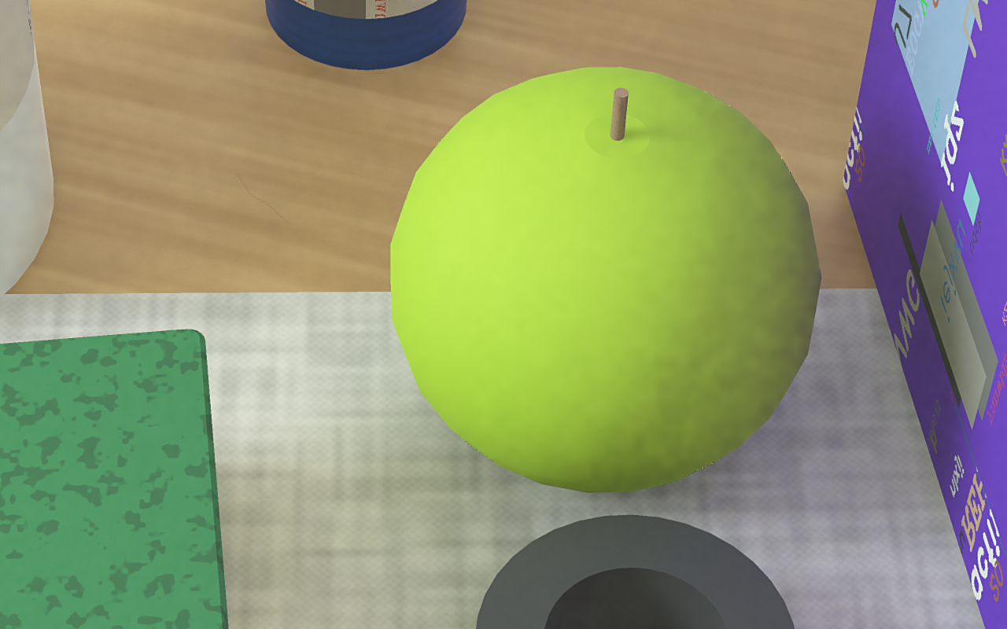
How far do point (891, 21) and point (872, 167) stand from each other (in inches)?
1.37

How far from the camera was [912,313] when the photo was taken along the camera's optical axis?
0.493 metres

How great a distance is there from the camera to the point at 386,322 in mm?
508

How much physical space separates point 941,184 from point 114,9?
0.661 feet

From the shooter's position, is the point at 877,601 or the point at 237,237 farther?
the point at 237,237

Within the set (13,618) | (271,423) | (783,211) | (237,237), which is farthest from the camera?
(237,237)

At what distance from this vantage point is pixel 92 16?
1.864 ft

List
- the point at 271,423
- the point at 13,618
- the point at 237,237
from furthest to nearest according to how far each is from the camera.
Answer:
the point at 237,237 > the point at 271,423 > the point at 13,618

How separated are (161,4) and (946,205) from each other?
19.7 centimetres

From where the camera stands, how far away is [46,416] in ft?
1.437

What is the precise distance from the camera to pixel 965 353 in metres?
0.461

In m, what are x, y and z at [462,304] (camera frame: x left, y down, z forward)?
(0.007, -0.002, 0.439)

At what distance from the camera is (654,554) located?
1.470ft

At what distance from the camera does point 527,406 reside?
43.9cm

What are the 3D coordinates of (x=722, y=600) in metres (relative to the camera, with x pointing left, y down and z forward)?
(-0.038, 0.050, 0.442)

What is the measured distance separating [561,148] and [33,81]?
119 mm

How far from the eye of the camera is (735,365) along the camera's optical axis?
440 millimetres

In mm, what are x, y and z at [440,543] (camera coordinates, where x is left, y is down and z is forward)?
(12, 43, 472)

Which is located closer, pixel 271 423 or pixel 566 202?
pixel 566 202

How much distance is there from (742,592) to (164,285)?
142mm

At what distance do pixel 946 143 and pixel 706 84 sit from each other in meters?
0.105

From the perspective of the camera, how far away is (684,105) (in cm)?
45.0

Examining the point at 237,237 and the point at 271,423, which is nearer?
the point at 271,423
